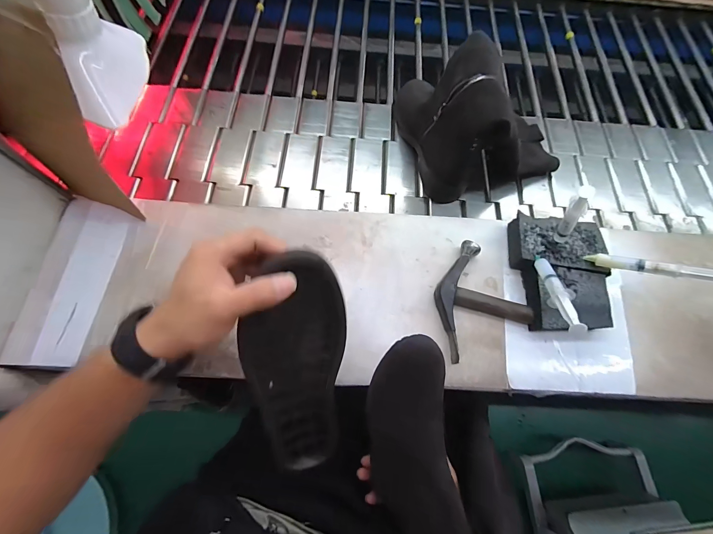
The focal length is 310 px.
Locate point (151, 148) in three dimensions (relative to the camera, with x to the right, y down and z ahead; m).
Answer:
(-0.382, -0.221, 0.577)

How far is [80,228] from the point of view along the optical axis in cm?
43.7

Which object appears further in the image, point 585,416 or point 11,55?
point 585,416

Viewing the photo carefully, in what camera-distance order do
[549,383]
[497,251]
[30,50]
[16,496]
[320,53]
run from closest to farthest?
1. [16,496]
2. [30,50]
3. [549,383]
4. [497,251]
5. [320,53]

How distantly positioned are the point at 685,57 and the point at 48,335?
144.5 centimetres

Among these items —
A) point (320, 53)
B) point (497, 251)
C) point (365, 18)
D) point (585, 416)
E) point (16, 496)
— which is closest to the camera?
point (16, 496)

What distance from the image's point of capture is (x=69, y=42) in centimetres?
35.6

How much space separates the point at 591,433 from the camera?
1.054m

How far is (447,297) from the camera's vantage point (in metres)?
0.417

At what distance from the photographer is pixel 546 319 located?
16.01 inches

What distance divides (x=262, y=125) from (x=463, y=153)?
38.6 centimetres

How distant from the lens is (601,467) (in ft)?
3.328

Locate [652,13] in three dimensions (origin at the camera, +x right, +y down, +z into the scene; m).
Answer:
(0.785, -0.673, 0.820)

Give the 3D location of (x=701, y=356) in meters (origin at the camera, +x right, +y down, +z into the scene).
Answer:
(0.491, 0.127, 0.441)

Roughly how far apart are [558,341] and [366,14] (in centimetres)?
83.1

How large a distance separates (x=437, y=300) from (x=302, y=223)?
0.742 ft

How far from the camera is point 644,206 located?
57.8cm

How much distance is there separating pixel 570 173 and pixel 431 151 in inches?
12.21

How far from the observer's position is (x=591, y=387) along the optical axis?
40.9cm

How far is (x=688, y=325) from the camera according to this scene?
453 mm

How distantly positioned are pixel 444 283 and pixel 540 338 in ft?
0.502

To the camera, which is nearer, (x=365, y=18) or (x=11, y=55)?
(x=11, y=55)

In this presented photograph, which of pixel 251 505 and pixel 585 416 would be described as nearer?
pixel 251 505
